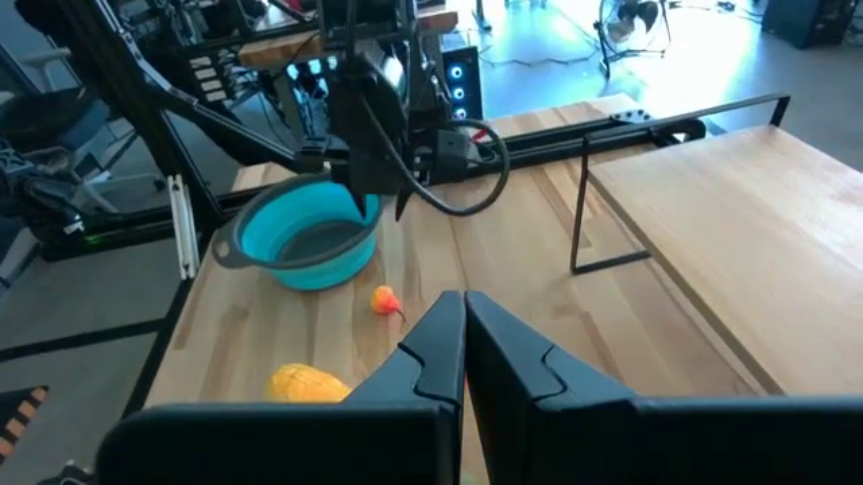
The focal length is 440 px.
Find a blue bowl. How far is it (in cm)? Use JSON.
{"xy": [301, 235], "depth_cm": 64.1}
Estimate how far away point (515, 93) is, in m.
2.90
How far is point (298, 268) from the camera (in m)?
0.52
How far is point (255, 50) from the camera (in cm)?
149.5
